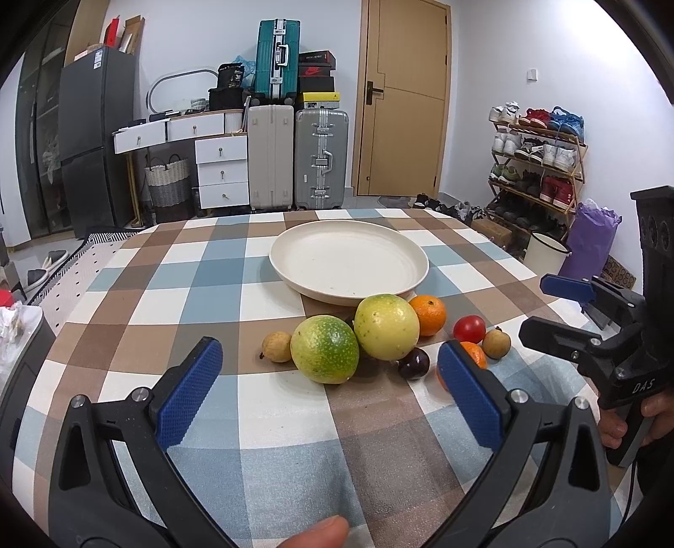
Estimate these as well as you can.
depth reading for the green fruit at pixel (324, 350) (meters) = 0.184
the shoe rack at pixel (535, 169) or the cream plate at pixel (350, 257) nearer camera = cream plate
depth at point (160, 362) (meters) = 0.200
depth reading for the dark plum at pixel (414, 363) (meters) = 0.202
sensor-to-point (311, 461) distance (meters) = 0.143
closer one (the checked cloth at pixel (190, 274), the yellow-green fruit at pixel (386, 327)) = yellow-green fruit
